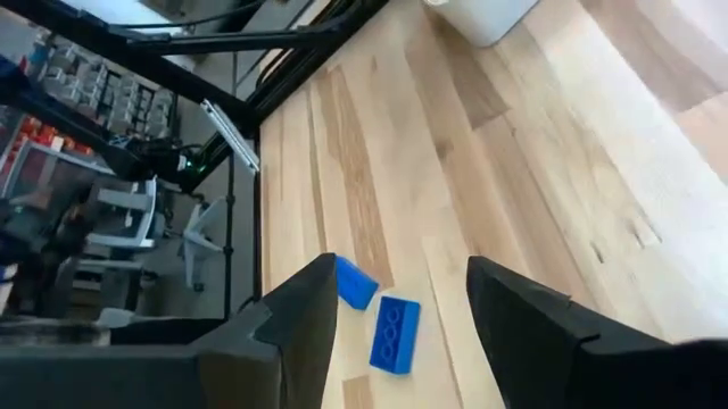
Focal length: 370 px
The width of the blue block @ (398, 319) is 4 centimeters.
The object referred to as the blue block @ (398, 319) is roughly 6 centimeters long.
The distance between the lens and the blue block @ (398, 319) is 34 centimeters.
